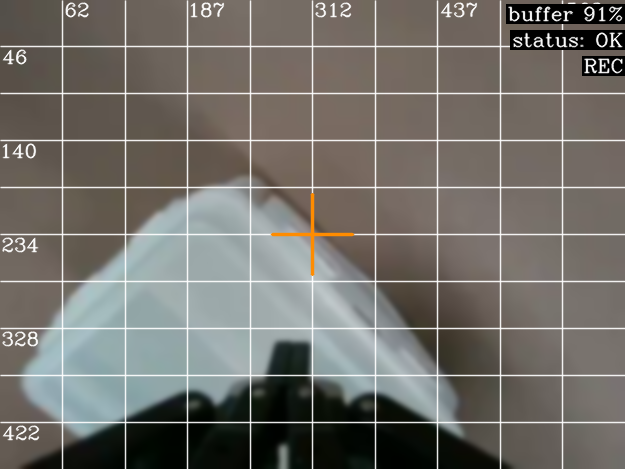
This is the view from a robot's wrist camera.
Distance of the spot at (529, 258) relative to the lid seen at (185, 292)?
approx. 10.8 in
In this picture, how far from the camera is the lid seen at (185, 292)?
approx. 6.6 in
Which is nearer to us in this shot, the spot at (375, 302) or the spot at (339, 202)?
the spot at (375, 302)
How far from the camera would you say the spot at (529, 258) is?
approx. 12.2 in
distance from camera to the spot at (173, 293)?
approx. 6.6 in
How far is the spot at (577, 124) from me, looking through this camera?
approx. 11.0 in
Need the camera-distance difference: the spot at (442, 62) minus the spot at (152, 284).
approx. 3.9 in
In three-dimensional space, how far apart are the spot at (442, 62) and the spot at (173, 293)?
approx. 9.3 in
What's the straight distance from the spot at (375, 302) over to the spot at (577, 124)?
approx. 8.4 in
